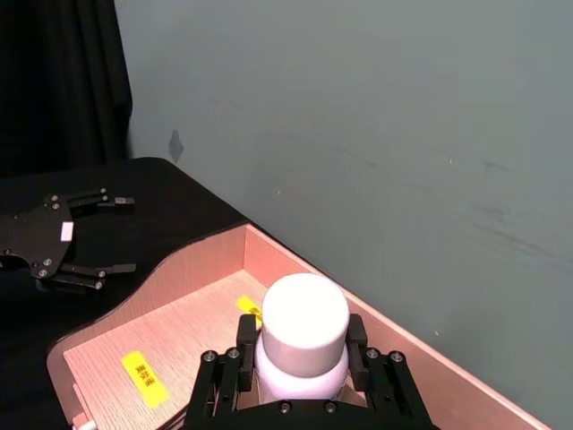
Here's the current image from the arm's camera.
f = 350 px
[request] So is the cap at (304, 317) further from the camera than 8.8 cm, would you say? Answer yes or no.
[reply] yes
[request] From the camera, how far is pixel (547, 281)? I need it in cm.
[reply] 31.1 cm
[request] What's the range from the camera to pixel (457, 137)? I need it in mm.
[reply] 334 mm
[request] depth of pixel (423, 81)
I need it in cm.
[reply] 34.2 cm
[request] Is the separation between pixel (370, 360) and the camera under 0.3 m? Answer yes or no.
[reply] yes
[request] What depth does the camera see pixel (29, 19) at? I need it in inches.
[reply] 30.0 in
